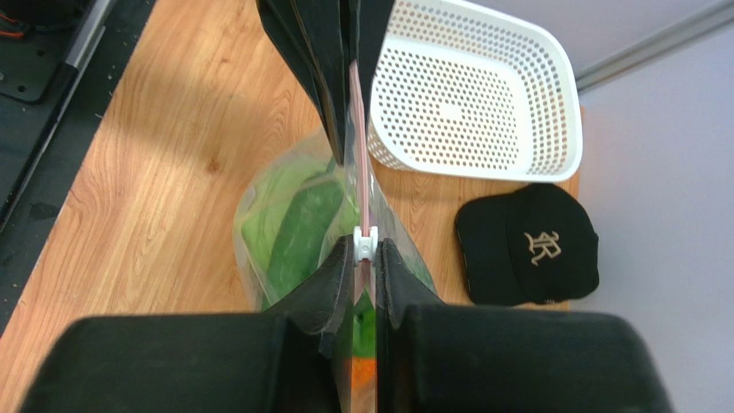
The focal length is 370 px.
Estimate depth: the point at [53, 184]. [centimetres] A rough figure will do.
35 centimetres
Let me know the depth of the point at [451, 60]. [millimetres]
582 millimetres
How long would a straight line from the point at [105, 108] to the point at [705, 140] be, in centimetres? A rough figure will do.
76 centimetres
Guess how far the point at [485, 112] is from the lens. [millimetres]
596 millimetres
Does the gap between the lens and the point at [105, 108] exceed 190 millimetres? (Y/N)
Y
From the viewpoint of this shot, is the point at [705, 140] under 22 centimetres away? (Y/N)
N
